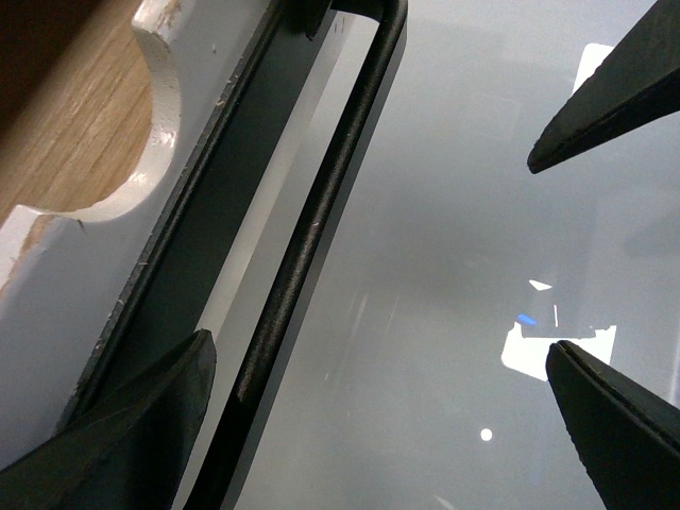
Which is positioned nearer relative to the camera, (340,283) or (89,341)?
(89,341)

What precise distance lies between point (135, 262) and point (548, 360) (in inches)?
3.85

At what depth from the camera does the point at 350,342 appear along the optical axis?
258mm

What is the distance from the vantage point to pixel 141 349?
90mm

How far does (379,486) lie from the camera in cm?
22.8

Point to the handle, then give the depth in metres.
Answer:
[308, 244], 0.096 metres

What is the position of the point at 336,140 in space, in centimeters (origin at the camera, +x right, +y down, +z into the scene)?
(-0.1, -3.0, 10.5)

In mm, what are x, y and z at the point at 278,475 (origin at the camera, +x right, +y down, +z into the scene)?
(-34, 121, 237)

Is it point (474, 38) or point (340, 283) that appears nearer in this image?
point (340, 283)

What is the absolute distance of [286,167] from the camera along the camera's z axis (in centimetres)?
13.2

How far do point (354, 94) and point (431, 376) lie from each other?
18.1 cm

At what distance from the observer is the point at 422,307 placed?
259 mm

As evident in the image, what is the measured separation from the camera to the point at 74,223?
72mm

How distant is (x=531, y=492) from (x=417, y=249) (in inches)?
5.79

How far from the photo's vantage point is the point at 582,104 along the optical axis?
0.357 ft

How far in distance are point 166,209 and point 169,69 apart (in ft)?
0.094

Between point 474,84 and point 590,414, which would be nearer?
point 590,414

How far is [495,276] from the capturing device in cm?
25.9
